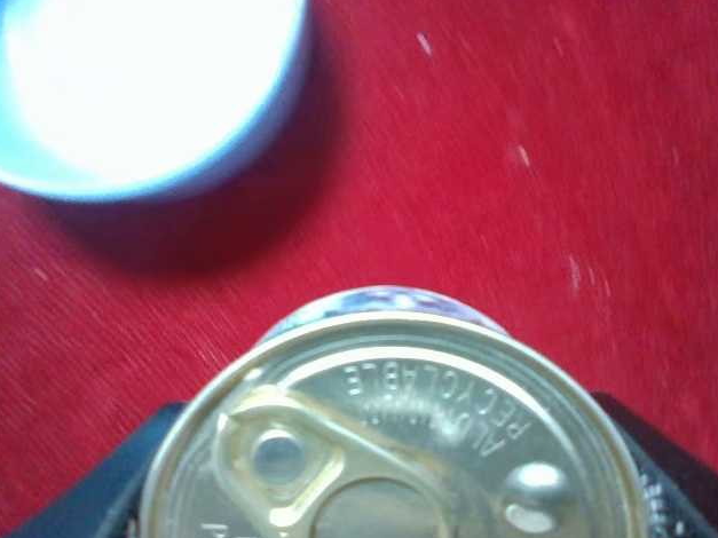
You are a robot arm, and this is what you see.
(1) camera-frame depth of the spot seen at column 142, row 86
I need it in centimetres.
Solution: 22.7 cm
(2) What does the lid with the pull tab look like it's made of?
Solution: Shiny metal, likely aluminum
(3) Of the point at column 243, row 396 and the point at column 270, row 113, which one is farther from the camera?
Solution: the point at column 270, row 113
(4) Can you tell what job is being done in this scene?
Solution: It's not clear from this one view, though the camera is close above a can that may be about to be picked up or moved.
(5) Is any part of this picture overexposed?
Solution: Yes, the round object in the upper left is so bright that its top is washed out to white.
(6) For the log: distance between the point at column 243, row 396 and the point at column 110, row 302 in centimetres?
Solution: 15.8 cm
